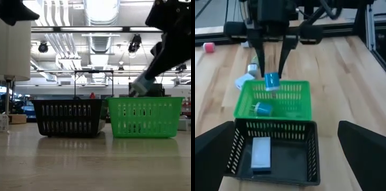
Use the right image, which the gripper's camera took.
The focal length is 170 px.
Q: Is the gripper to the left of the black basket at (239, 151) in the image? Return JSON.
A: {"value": false}
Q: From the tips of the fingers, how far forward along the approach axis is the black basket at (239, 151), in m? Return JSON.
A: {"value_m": 0.180}
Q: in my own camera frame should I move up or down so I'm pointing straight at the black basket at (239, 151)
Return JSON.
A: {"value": "down"}
